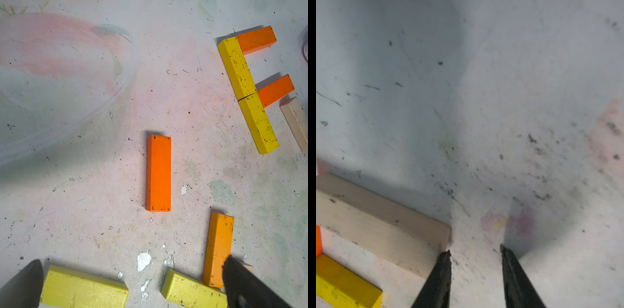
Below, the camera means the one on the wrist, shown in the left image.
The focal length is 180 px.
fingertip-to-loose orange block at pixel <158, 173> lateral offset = 3.0 centimeters to the right
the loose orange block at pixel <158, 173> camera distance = 22.5 centimeters
